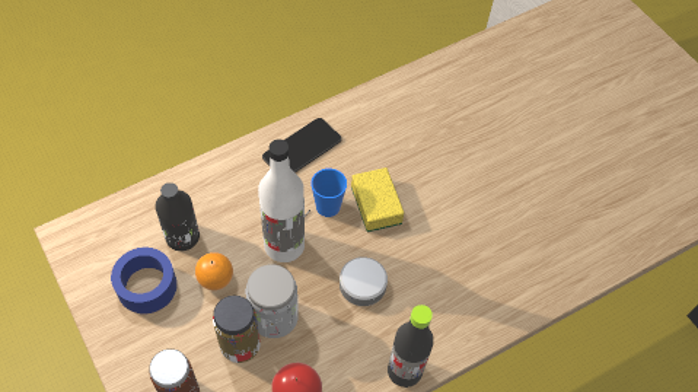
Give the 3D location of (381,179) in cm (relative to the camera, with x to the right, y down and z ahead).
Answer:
(5.9, -3.0, 148.3)

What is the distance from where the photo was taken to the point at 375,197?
4.793 ft

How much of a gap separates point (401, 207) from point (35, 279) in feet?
4.797

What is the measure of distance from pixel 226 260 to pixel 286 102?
5.022 feet

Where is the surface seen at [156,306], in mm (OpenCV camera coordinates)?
(-341, 195, 1344)

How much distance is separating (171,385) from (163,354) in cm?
5.2

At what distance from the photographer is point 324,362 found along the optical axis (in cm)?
132.0

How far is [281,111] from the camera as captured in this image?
2802 millimetres

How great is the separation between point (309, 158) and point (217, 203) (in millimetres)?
203

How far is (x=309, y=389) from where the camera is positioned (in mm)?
1219

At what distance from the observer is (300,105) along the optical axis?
9.252 feet

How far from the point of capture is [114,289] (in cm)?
132.4

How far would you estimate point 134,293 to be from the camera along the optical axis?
1322mm

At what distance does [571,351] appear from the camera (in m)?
2.345
